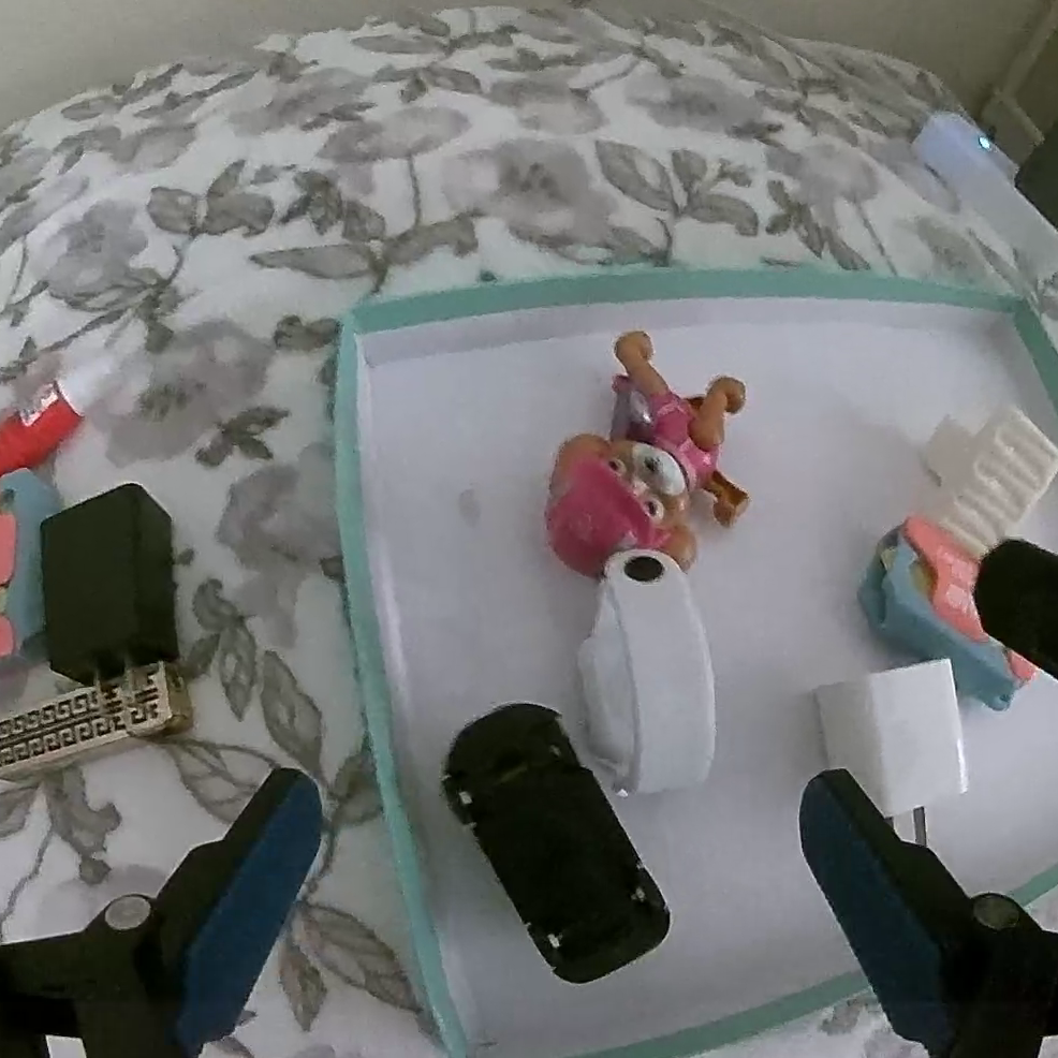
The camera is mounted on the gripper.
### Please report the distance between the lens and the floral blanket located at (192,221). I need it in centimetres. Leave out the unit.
23.3

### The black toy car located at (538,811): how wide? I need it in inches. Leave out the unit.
1.4

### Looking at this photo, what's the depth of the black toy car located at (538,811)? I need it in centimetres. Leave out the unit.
16.0

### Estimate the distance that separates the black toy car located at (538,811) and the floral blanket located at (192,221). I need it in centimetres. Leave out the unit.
28.8

